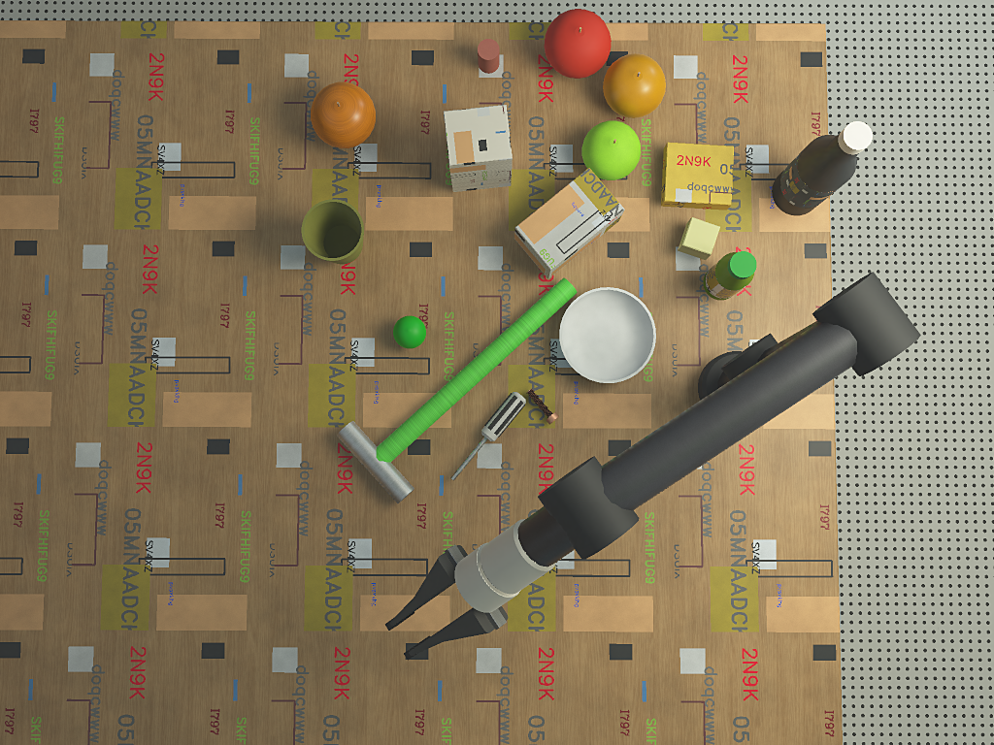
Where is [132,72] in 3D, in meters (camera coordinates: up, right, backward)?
(0.375, -0.455, -1.362)

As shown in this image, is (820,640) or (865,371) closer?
(865,371)

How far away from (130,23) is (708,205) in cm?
75.5

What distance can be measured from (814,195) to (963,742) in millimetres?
1182

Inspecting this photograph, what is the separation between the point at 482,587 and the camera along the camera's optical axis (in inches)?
41.24

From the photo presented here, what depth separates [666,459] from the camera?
3.203 ft

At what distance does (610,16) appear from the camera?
2.036 metres

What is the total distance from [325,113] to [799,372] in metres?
0.646

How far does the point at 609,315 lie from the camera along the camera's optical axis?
1332mm

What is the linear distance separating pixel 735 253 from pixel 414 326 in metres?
0.382

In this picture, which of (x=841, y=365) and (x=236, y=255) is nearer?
(x=841, y=365)

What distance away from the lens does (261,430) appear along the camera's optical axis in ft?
4.342

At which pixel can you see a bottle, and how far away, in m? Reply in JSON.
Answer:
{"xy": [820, 170], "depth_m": 1.192}

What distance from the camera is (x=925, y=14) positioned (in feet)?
6.685

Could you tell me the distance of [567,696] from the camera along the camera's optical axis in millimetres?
1297

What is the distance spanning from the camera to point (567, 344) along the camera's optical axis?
1.316m

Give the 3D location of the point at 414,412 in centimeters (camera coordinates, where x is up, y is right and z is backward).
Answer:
(-4.8, -9.9, -131.0)

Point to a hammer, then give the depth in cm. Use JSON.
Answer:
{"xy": [447, 396], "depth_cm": 130.2}
